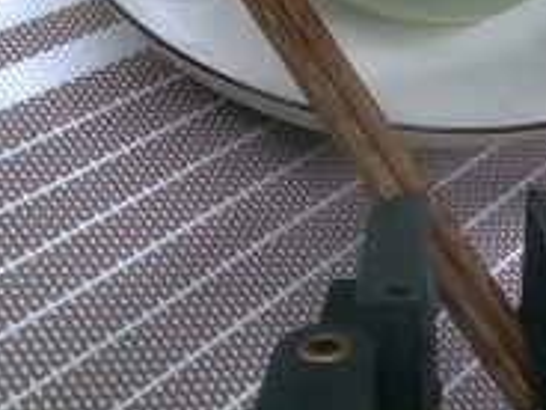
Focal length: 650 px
What's the z-distance of the point at (x=345, y=7) from the camera? [inches] A rough figure will do. Answer in a sentence. -> The camera sees the point at (x=345, y=7) at a depth of 7 inches.
Tell me the distance from the viewpoint to the chopsticks seen at (x=336, y=84). [inches] A rough figure will do. Answer in a sentence. -> The picture puts the chopsticks seen at (x=336, y=84) at a depth of 5 inches.
I'm trying to figure out how much farther back the point at (x=4, y=10) is than the point at (x=479, y=200). Any idea? [inches] A rough figure will do. Answer in a sentence. -> The point at (x=4, y=10) is more remote from the camera than the point at (x=479, y=200) by 1 inch.
distance camera the point at (x=120, y=316)
[inches] A rough figure will do. Answer in a sentence. -> From where the picture was taken, the point at (x=120, y=316) is about 6 inches away.
From this vantage point, how far off is the point at (x=396, y=81)? [inches] A rough figure will do. Tell me briefly. -> The point at (x=396, y=81) is at a depth of 6 inches.
Tell me how far into the scene the point at (x=140, y=49) sits, measured from the camera. [inches] A rough figure will do. Tell me briefly. -> The depth of the point at (x=140, y=49) is 7 inches.
